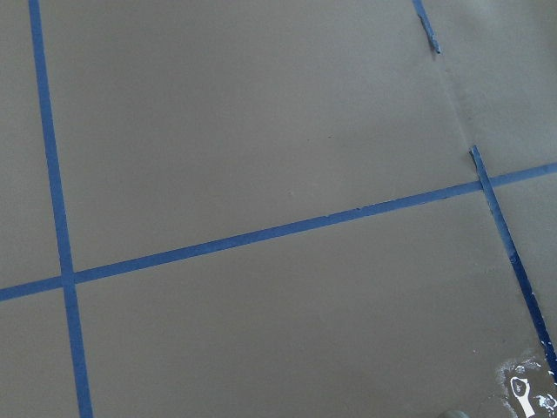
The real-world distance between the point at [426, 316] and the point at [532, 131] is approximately 23cm.
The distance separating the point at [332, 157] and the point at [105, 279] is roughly 24cm.
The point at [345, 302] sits 36cm from the camera.
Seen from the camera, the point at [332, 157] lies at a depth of 40cm.
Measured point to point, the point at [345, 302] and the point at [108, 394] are 21cm apart.
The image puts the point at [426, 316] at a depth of 37cm.
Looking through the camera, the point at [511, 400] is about 36cm away.
